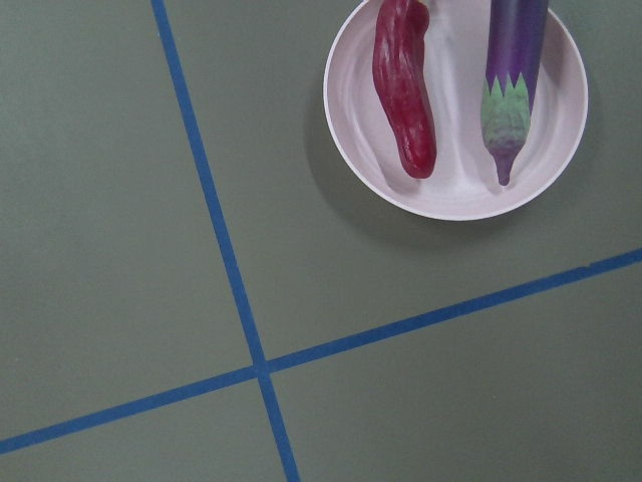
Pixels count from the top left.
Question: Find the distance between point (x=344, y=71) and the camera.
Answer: 366 mm

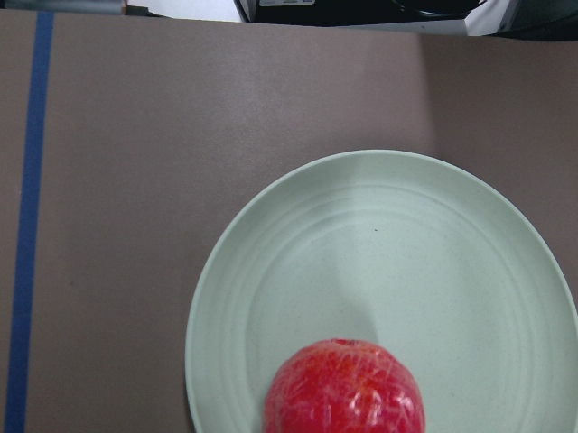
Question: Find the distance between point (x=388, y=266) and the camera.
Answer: 265 mm

